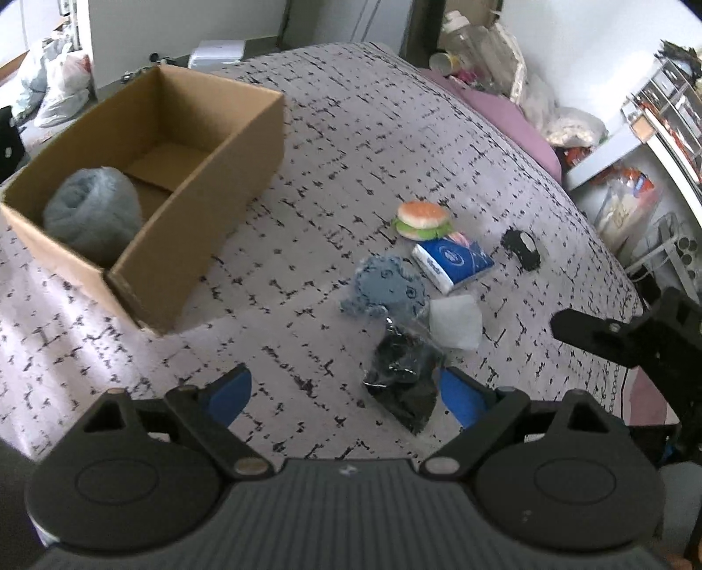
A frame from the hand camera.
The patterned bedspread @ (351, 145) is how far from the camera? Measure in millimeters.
I'd estimate 355 mm.
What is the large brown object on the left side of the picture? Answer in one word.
Box
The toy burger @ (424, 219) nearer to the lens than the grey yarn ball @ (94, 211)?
No
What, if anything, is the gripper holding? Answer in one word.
Nothing
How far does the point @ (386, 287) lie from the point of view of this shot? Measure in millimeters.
The camera is 247 mm from the point @ (386, 287).
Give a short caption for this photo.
Gripper above small items on a speckled table
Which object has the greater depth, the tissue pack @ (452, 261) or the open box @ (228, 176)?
The tissue pack, it's more distant.
